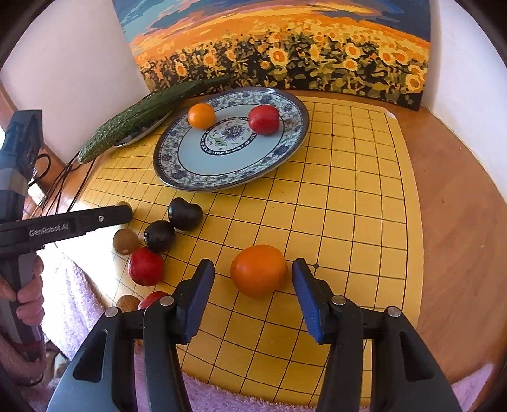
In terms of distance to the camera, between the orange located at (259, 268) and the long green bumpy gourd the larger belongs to the long green bumpy gourd.
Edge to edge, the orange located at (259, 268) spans 0.034 m.
